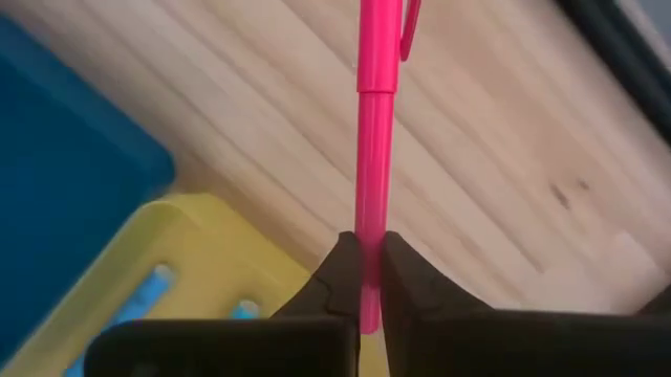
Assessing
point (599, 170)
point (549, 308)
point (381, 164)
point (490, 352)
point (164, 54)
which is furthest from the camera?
point (549, 308)

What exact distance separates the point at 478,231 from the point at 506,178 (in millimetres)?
46

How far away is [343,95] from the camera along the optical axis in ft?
0.783

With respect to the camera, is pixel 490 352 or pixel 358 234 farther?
pixel 358 234

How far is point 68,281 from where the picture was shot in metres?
0.252

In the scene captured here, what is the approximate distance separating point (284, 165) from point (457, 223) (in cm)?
14.0

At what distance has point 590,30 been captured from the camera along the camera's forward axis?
0.762 feet

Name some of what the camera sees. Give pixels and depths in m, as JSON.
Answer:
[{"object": "pink marker", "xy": [373, 136], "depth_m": 0.090}, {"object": "clipped cap", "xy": [379, 42], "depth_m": 0.083}]

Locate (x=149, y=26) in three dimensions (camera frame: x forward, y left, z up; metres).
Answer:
(0.223, 0.121, 0.109)

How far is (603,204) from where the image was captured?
0.266 meters

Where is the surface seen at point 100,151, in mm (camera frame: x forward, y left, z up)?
(235, 162, 28)

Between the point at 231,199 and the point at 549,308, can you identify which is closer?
the point at 231,199

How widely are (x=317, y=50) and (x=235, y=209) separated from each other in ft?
0.420

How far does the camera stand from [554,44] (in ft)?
0.781

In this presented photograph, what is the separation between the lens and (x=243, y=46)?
0.229m

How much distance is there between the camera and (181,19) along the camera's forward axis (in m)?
0.223

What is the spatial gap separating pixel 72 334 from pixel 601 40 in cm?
44.6

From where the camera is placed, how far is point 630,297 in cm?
28.4
